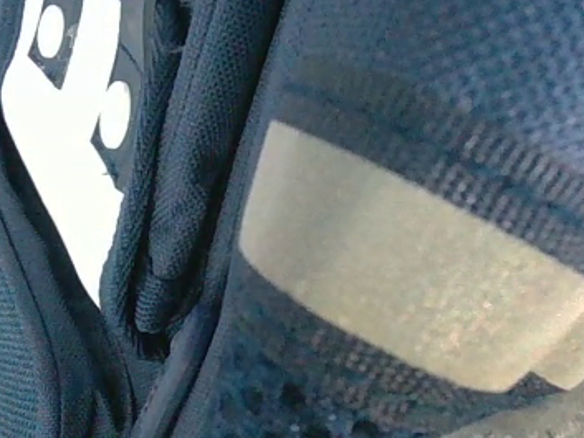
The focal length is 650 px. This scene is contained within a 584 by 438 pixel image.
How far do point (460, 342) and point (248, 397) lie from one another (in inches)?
0.71

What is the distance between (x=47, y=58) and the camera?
174 millimetres

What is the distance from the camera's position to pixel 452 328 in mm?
51

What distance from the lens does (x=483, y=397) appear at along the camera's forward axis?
2.06 inches

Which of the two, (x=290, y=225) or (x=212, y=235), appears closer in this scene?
(x=290, y=225)

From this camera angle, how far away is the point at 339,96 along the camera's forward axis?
0.05 metres

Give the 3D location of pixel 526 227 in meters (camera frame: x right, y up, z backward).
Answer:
(0.017, -0.001, -0.049)

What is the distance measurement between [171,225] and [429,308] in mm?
73

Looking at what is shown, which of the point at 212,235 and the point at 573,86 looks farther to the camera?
the point at 212,235

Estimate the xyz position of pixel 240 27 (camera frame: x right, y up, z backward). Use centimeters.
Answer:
(-0.8, 2.9, -10.3)

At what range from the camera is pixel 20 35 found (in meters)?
0.19

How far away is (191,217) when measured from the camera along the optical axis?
4.47 inches

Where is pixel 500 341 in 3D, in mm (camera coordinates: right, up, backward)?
(16, -10, -51)

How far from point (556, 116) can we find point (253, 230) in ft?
0.08

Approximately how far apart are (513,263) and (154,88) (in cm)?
8.5

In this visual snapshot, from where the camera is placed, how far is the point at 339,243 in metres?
0.05

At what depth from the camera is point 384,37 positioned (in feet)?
0.17

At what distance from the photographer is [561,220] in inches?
1.92
